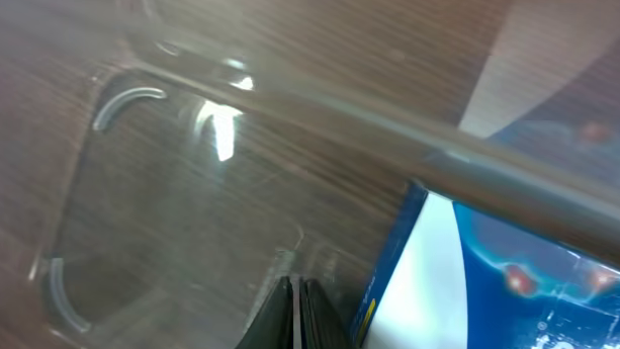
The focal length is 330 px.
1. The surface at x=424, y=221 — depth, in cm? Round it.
10
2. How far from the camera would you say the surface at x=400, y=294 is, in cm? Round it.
10
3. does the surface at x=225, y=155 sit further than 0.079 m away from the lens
yes
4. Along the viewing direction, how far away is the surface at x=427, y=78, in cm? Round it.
10
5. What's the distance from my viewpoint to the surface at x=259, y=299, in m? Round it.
0.12
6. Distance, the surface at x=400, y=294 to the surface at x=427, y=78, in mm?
67
